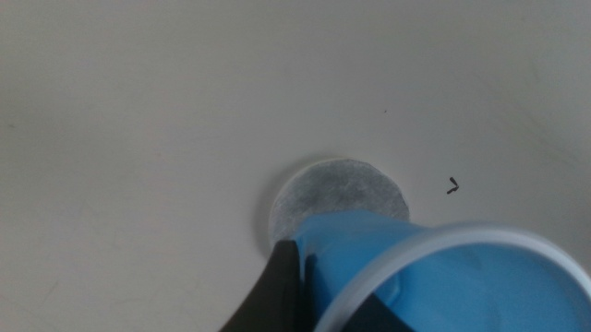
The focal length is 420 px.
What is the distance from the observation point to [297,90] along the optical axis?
9.34 inches

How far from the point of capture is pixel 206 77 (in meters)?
0.23

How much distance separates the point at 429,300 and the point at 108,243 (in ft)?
0.59

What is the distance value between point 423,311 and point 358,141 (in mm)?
115

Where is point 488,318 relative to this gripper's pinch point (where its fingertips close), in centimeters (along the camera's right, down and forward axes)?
(6.4, 2.6, 3.3)

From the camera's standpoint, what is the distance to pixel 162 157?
0.23 m

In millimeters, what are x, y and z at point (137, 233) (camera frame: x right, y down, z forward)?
(-93, 38, 240)

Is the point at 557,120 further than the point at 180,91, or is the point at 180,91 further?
the point at 557,120

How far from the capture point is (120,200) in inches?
9.30

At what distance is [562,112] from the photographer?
25.5cm

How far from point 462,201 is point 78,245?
0.23 meters

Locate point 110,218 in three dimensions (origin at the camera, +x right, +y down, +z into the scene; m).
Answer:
(-0.107, 0.028, 0.237)

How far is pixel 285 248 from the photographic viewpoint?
0.360ft

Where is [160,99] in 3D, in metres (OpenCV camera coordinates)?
(-0.077, -0.038, 0.231)

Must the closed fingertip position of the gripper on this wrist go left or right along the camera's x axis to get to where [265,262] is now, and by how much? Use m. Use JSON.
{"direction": "left", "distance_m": 0.024}

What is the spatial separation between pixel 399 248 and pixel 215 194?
0.12 meters

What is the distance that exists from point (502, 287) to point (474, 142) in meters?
0.12

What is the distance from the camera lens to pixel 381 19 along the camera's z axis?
23.7 centimetres

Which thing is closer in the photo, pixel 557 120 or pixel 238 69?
pixel 238 69

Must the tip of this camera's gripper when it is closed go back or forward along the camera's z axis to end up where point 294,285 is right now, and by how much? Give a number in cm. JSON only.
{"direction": "back", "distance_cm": 2.8}

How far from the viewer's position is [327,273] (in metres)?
0.10

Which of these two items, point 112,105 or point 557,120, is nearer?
point 112,105

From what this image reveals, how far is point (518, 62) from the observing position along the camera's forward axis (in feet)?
0.81

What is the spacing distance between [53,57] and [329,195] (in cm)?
16.6

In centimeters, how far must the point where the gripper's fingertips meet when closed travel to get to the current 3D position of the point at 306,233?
11.8
